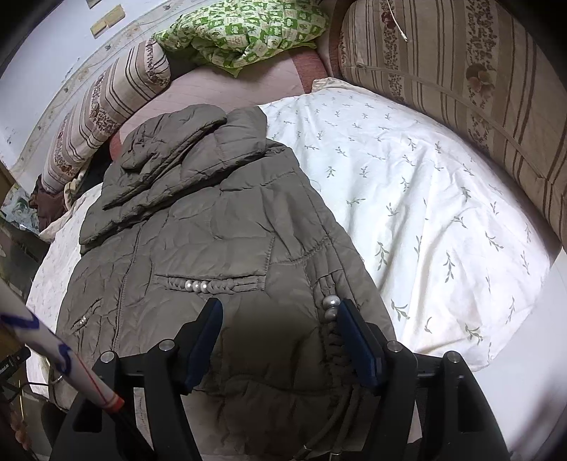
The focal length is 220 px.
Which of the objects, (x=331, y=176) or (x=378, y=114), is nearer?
(x=331, y=176)

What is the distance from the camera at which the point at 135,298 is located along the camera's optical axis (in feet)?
0.649

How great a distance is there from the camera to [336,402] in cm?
9.5

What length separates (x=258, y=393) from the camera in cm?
11.5

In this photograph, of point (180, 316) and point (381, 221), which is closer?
point (180, 316)

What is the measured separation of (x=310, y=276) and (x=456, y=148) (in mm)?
306

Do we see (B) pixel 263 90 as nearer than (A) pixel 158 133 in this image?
No

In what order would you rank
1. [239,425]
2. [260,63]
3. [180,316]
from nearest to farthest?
[239,425], [180,316], [260,63]

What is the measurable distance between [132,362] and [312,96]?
0.651m

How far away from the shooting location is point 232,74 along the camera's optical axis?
519 millimetres

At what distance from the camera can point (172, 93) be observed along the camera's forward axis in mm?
538

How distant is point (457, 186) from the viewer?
0.200 m

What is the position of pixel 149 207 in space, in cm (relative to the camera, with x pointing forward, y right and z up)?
(31.5, -22.3, 4.1)

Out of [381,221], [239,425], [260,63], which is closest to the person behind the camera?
[239,425]

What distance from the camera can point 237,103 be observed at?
0.574 metres

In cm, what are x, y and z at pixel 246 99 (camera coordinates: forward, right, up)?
(57.2, -10.8, 39.9)

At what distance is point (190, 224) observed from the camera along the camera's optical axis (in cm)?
25.1

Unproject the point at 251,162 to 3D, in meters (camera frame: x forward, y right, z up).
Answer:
(0.305, -0.045, 0.100)

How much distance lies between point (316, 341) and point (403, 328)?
68 millimetres

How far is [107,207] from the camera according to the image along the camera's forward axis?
0.316m

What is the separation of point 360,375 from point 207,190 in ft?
0.961

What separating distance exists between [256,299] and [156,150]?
0.316m

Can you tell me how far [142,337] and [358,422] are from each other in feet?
0.646
